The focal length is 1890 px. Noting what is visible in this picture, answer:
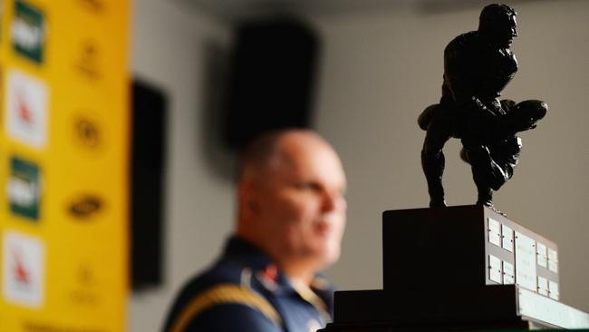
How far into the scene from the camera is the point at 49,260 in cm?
533

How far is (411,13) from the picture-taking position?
792cm

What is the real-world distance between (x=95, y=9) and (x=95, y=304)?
37.5 inches

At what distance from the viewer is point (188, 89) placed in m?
7.95

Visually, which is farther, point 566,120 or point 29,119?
point 29,119

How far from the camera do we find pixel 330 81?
8263mm

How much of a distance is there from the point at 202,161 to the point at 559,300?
627 cm

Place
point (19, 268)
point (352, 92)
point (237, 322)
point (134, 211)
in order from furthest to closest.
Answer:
point (352, 92) > point (134, 211) > point (19, 268) > point (237, 322)

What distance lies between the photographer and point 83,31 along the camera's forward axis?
5820 mm

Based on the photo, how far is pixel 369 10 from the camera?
321 inches

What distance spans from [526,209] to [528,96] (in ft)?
0.40

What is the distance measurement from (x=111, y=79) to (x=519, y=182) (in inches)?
168

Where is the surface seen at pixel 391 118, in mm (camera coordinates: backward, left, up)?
(-2158, -110, 54)

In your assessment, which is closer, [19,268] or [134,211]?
[19,268]

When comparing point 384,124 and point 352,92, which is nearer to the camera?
point 384,124

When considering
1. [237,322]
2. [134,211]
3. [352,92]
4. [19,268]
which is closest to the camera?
[237,322]

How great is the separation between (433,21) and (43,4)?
3444 mm

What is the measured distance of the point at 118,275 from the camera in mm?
5905

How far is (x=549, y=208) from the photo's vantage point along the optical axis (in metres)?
1.80

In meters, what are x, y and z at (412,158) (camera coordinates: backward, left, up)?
(-2.05, -0.13, 0.01)

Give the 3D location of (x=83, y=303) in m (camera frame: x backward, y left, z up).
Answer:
(-5.54, 0.62, -0.40)

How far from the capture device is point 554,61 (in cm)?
184

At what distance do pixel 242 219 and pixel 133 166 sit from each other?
1676mm
